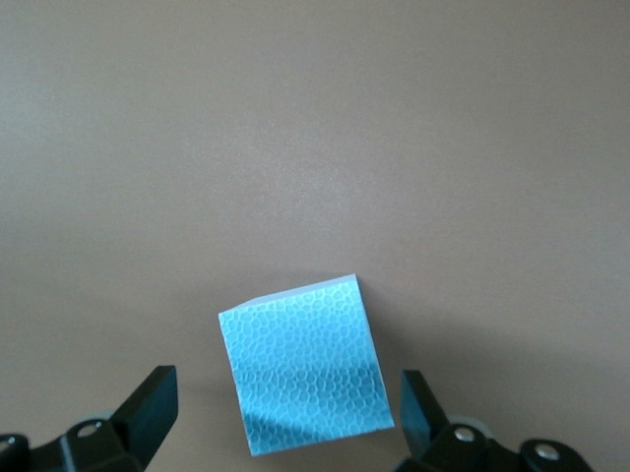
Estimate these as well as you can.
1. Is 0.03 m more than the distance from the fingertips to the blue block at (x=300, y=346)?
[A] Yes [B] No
[A] Yes
